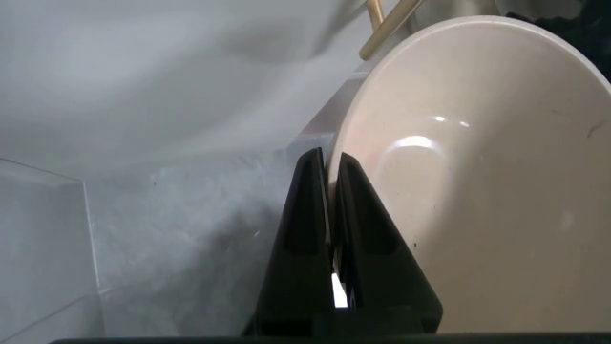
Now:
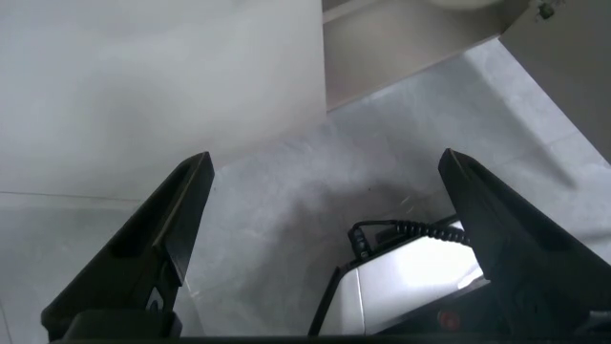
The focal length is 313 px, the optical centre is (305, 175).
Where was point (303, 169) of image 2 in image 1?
[249, 184]
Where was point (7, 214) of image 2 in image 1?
out of view
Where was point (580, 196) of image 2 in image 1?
hidden
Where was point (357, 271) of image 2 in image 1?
hidden
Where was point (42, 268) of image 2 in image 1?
out of view
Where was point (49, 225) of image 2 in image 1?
out of view
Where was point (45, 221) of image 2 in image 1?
out of view
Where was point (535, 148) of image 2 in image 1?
hidden
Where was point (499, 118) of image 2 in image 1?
hidden
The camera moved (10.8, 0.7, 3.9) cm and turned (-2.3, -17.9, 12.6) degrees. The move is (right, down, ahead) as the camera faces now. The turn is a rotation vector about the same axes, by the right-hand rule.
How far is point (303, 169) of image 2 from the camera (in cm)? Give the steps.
In image 1: (249, 184)
Lens distortion: small
Without the rotation = (249, 184) rotated by (2.3, 17.9, -12.6) degrees = (349, 173)
Parallax in x = 349 - 303 = 46 px
Pixels from centre = 349 - 305 = 44 px
Depth = (focal length * move right - pixels from centre * move ahead) / parallax = (313 * 10.8 - 44 * 3.9) / 46 = (3380.4 - 171.6) / 46 = 3208.8 / 46 = 69.8 cm
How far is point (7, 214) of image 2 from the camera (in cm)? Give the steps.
In image 1: out of view, so can't triangulate
Depth: about 39.9 cm
